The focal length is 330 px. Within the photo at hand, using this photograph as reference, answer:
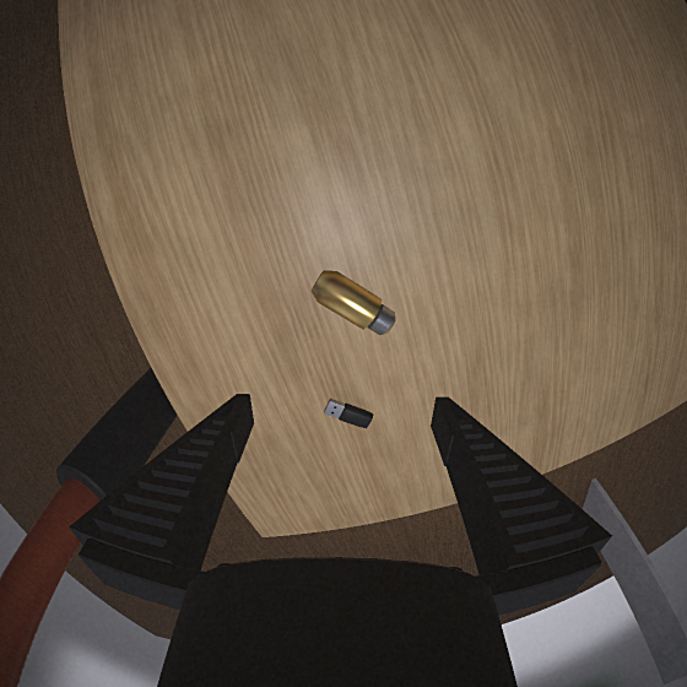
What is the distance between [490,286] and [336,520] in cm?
25.8

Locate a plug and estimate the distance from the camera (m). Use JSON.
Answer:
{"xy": [352, 302], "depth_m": 0.189}

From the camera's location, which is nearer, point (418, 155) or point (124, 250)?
point (418, 155)

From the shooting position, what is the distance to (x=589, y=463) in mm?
1490

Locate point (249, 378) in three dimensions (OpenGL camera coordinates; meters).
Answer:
(-0.069, -0.026, -0.234)

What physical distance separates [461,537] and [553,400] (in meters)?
1.930

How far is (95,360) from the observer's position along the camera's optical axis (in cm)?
122.1

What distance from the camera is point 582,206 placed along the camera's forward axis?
180 millimetres

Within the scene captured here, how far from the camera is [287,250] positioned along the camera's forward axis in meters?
0.198

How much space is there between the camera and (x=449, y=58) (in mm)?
146

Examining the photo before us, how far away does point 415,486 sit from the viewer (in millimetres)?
279

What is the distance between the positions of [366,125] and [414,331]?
137mm

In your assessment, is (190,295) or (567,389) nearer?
(190,295)

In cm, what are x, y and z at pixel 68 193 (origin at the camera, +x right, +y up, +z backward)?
(-113.1, 61.7, -92.3)

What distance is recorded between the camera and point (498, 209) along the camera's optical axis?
0.609 feet

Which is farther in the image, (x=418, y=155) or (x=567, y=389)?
(x=567, y=389)

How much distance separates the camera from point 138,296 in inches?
8.20

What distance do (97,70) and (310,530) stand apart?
46.0 cm
